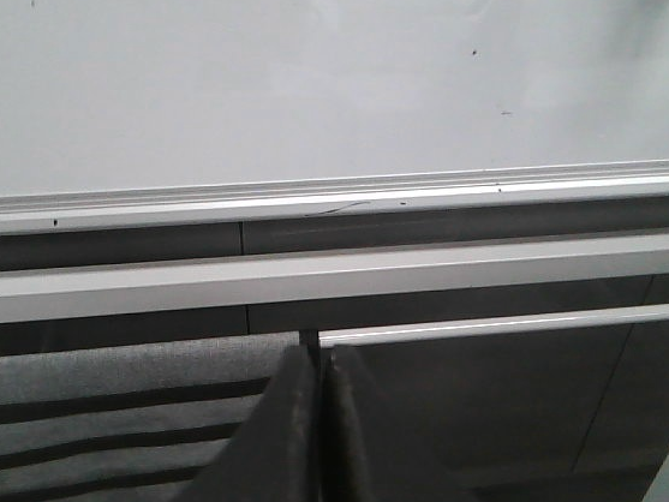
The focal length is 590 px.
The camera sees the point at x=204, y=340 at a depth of 33.9cm.
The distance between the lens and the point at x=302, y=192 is 28.6cm.
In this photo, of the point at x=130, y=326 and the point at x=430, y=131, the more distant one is the point at x=130, y=326.
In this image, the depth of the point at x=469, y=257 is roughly 32.4cm.
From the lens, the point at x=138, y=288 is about 30.1cm away.
